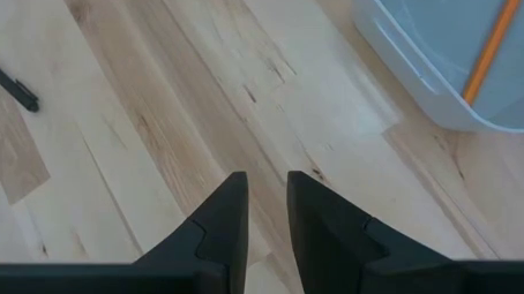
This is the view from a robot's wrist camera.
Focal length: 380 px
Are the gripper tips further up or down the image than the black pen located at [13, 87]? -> down
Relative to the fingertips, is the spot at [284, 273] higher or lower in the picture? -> lower
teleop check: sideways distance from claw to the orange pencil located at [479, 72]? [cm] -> right 15.6
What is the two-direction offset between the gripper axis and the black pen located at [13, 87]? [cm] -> left 20.7 / down 3.5
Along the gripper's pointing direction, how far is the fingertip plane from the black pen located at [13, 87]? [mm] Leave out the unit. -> 229
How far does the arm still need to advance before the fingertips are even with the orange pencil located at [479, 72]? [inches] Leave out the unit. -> 5.8
